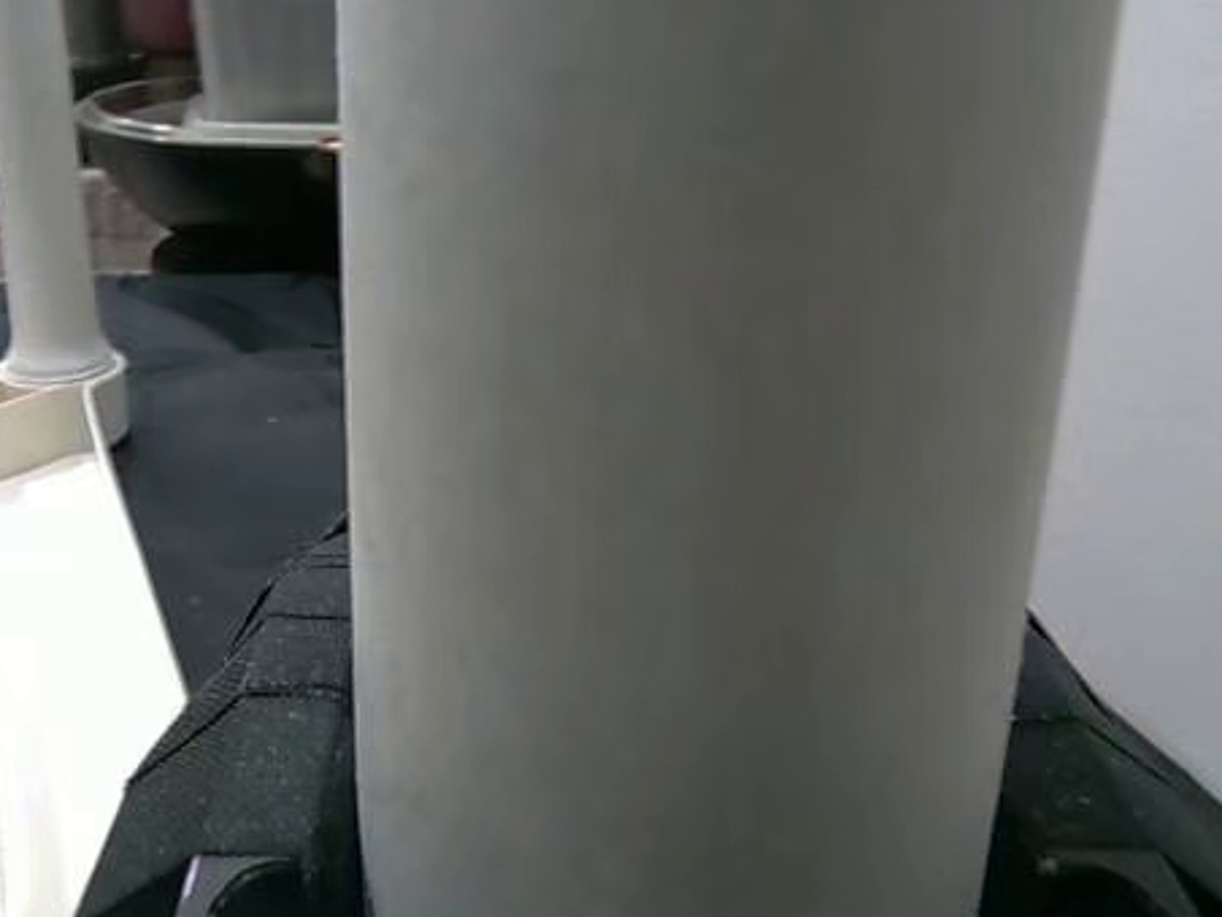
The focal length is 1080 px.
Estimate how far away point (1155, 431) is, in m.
0.373
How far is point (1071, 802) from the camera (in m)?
0.062
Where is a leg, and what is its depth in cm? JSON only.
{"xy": [723, 396], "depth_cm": 5.4}
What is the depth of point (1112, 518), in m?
0.392
